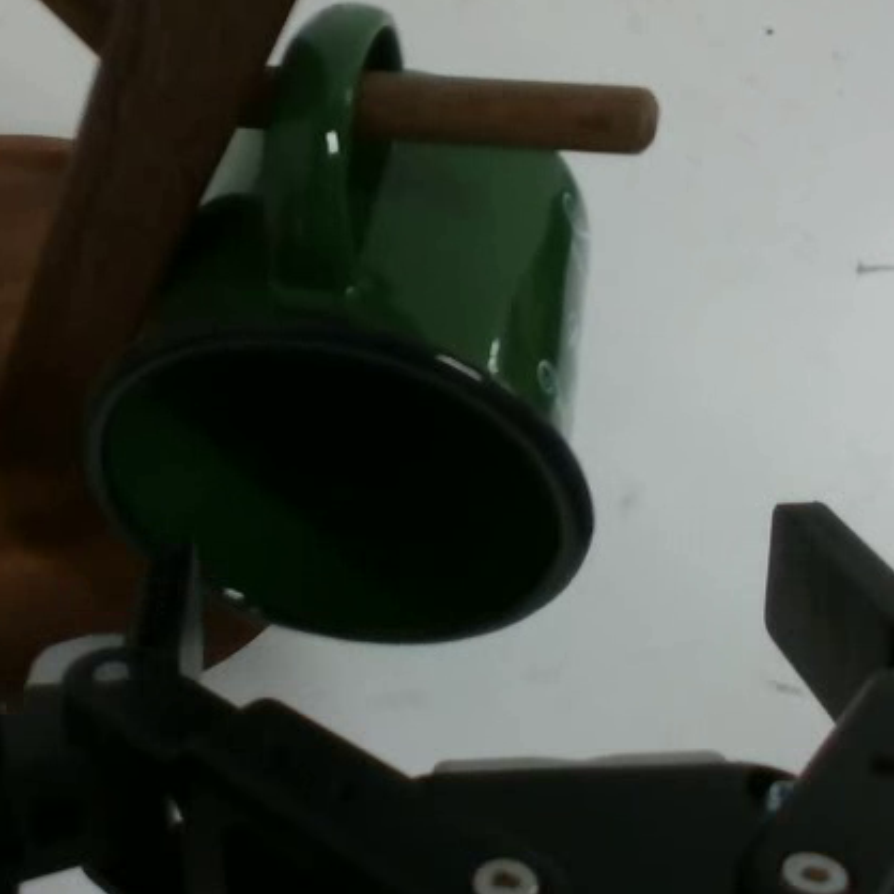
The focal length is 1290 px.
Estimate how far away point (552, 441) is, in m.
0.203
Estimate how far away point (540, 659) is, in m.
0.354
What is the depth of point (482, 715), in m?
0.338
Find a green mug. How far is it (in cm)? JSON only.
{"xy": [332, 415], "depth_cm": 28.6}
